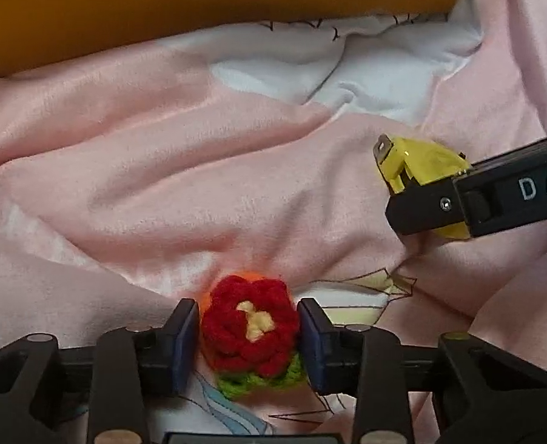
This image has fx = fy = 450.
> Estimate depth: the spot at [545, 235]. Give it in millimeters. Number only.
192
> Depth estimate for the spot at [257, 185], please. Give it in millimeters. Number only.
182
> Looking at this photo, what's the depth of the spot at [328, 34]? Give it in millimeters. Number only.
230
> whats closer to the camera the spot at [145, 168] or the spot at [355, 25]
spot at [145, 168]
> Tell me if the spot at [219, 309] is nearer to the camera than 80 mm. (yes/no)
no
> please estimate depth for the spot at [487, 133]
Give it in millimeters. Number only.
230
